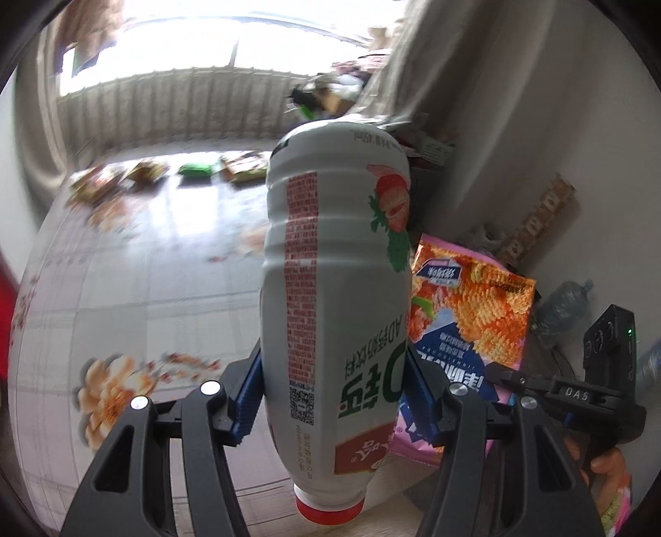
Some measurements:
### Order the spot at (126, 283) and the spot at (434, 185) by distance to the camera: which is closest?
spot at (126, 283)

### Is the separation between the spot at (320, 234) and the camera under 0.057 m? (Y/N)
N

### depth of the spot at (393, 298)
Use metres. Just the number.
0.083

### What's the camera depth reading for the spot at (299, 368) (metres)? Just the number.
0.082

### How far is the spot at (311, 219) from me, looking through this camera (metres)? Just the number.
0.080

